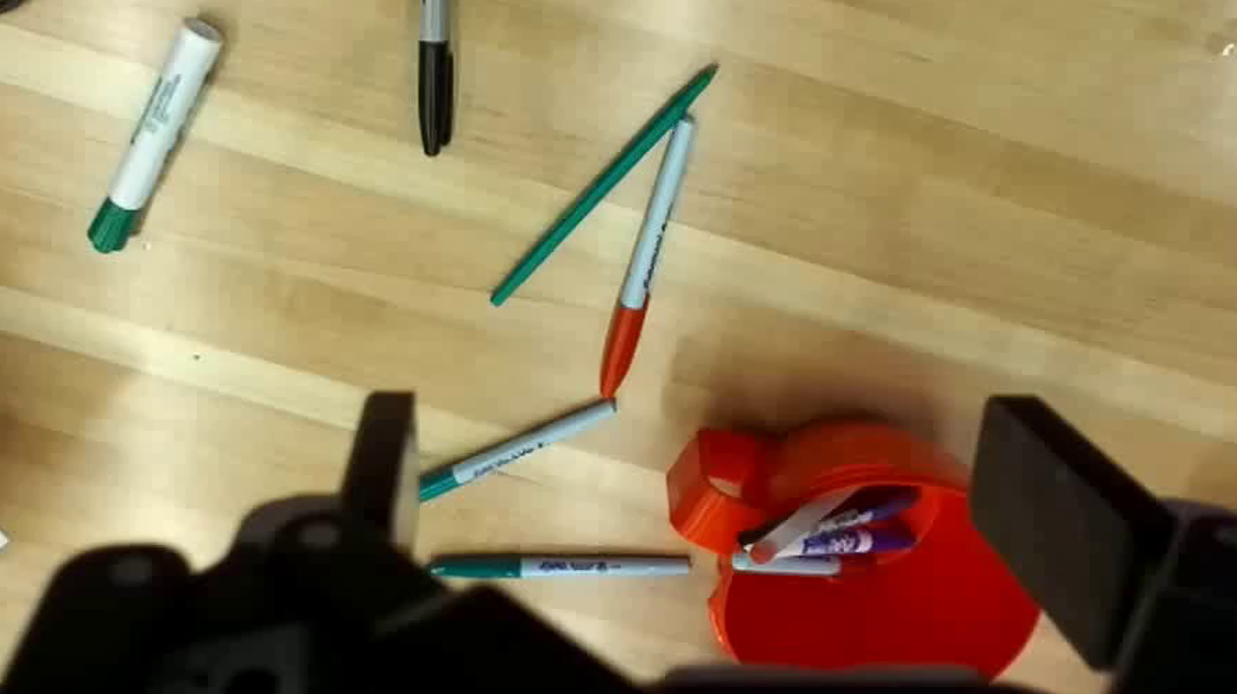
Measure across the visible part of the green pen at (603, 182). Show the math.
Real size ≈ 14.8 cm
Edges: (491, 300), (718, 64)
Size in the image = sqrt((718 - 491)^2 + (300 - 64)^2) = 327 px
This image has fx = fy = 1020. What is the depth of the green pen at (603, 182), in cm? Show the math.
Depth = focal length * real size / size in the image = 1020 * 14.8 / 327 = 46.2 cm
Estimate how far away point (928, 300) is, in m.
0.470
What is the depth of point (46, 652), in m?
0.093
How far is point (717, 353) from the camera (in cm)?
49.1
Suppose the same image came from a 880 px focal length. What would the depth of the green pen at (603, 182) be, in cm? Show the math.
Depth = focal length * real size / size in the image = 880 * 14.8 / 327 = 39.8 cm
